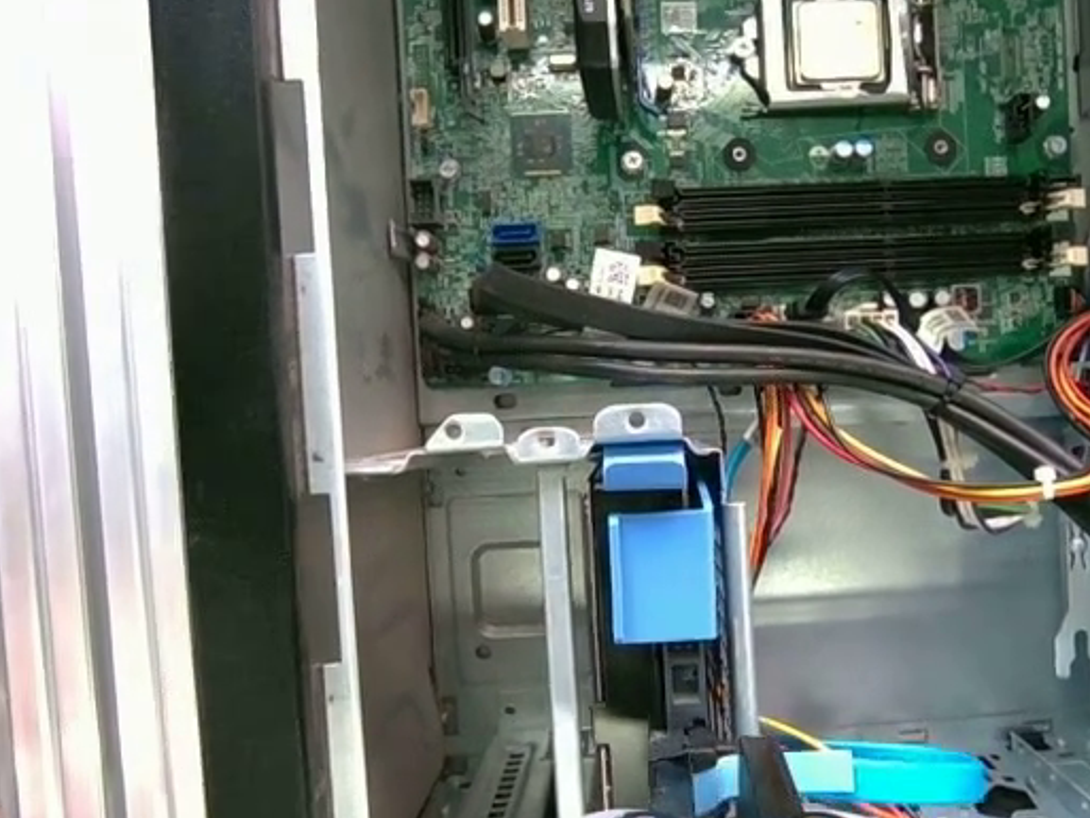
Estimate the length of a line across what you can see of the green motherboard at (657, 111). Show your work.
Actual size ≈ 24.6 cm
Endpoints: (405, 119), (1067, 99)
Size in the image = sqrt((1067 - 405)^2 + (119 - 99)^2) = 662 px
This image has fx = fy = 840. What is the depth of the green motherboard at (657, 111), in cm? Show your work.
Distance from the camera = focal length * actual size / size in the image = 840 * 24.6 / 662 = 31.2 cm
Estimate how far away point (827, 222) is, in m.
0.304
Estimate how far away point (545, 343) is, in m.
0.245
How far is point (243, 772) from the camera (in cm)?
15.0
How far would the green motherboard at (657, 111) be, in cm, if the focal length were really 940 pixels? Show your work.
Distance from the camera = focal length * actual size / size in the image = 940 * 24.6 / 662 = 34.9 cm
